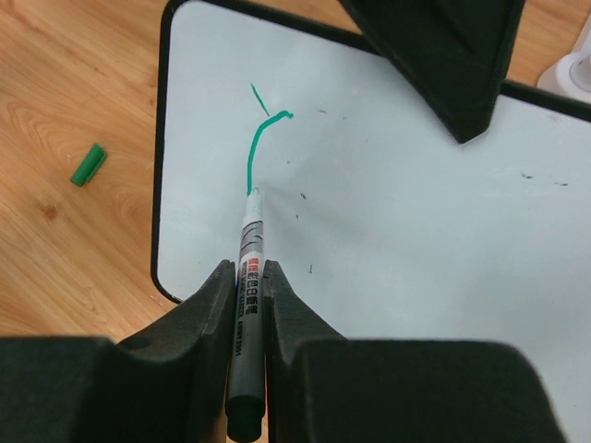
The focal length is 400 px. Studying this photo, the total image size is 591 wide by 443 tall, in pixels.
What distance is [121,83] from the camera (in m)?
0.385

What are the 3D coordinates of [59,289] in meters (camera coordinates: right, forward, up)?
(-0.197, 0.316, -0.057)

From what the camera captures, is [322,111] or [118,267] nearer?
[322,111]

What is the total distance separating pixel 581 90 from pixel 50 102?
0.493 metres

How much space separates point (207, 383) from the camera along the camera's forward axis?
7.4cm

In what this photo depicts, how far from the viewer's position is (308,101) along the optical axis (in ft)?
0.577

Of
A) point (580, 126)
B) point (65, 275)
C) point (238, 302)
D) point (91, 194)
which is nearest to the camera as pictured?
point (238, 302)

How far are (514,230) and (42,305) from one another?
33.8 cm

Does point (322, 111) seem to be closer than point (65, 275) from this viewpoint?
Yes

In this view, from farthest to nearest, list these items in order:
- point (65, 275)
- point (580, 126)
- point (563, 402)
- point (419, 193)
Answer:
point (65, 275)
point (563, 402)
point (419, 193)
point (580, 126)

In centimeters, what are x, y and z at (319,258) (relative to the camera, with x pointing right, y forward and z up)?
(1.3, 22.2, -2.1)

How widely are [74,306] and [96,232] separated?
0.065 m

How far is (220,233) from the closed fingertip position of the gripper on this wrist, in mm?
92

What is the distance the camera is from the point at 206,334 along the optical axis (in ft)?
0.257

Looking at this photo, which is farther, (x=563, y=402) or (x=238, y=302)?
(x=563, y=402)

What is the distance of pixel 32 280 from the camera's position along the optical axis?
1.043 feet

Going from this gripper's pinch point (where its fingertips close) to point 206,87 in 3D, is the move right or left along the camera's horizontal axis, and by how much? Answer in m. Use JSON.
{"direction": "left", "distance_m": 0.026}

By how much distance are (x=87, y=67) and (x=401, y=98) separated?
35.9cm

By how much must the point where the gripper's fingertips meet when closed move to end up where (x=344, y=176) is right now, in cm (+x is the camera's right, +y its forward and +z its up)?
(4.0, 4.2, 4.0)

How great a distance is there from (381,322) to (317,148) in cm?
11.3

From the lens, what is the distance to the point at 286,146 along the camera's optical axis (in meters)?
0.191

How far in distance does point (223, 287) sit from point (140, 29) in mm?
397

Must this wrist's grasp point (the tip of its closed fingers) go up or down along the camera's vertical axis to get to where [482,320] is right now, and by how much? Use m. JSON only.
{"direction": "down", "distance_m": 0.033}

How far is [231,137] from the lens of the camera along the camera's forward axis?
0.650 ft

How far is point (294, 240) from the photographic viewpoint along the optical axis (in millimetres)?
220

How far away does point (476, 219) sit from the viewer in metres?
0.182

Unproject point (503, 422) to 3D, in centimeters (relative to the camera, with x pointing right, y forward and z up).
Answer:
(1.6, 3.1, -1.5)
